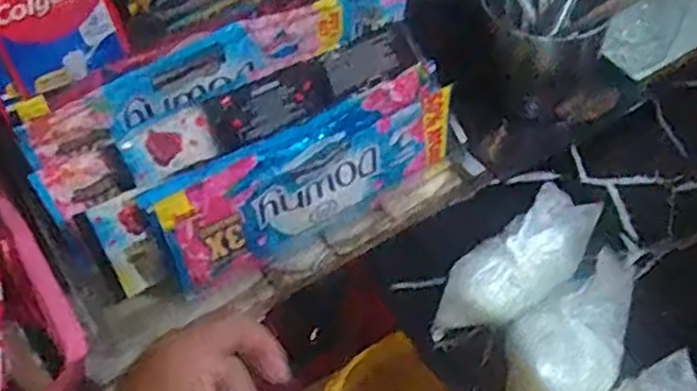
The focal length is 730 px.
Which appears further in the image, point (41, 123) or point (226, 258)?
point (226, 258)

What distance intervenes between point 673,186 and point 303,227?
35.6 centimetres

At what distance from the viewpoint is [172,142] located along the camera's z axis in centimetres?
50.6

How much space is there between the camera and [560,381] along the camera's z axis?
520 mm

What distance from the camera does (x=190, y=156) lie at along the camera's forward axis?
515mm

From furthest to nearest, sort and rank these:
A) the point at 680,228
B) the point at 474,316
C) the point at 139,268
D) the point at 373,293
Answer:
the point at 373,293 > the point at 680,228 > the point at 474,316 > the point at 139,268

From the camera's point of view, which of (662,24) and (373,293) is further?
(373,293)

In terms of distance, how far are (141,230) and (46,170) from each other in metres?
0.072

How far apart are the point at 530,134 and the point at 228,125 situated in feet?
0.889

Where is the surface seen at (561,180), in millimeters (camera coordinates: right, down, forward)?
(196, -14, 669)

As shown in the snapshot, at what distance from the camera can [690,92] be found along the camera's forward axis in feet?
2.446

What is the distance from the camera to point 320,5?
20.08 inches

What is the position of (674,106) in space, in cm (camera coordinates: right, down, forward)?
(33.4, -9.1, 74.5)

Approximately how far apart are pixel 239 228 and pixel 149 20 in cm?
17.2

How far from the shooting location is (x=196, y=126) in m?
0.509

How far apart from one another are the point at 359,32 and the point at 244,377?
27.6 cm

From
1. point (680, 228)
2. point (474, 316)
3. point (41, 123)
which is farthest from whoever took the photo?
point (680, 228)

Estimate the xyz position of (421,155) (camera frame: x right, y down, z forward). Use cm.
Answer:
(5.7, -3.1, 56.9)

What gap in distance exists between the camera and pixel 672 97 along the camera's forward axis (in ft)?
2.450

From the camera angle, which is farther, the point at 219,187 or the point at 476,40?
the point at 476,40

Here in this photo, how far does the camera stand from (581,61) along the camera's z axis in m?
0.602

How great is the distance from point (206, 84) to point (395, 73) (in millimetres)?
145

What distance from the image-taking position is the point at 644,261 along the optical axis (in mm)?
626
